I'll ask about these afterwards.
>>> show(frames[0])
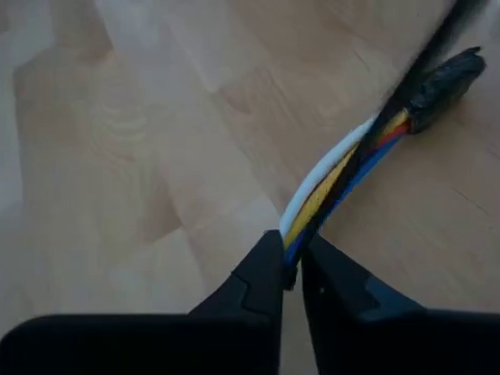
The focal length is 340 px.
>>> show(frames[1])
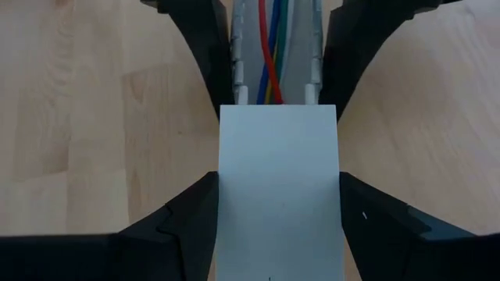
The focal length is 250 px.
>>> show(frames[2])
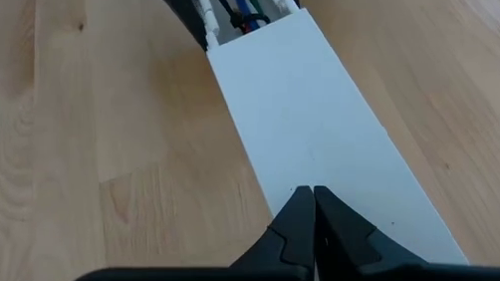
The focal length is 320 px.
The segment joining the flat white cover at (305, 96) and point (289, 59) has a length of 1.9 cm.
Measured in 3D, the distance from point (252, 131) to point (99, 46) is 15.3 cm.
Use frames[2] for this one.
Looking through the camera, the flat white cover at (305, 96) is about 11.7 cm away.
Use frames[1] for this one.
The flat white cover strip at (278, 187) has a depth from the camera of 9.9 cm.
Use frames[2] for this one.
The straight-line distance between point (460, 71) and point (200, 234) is 14.0 cm.
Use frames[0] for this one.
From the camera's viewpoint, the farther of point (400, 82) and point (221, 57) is point (221, 57).
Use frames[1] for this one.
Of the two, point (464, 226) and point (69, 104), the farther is point (69, 104).
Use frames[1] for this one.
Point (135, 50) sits 20.4 cm from the camera.
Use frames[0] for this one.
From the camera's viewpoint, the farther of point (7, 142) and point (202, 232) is point (7, 142).
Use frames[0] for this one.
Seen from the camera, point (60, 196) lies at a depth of 19.4 cm.
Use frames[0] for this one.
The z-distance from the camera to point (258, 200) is 15.6 cm.
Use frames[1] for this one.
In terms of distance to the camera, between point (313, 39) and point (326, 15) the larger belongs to point (326, 15).
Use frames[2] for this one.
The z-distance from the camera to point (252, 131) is 11.9 cm.
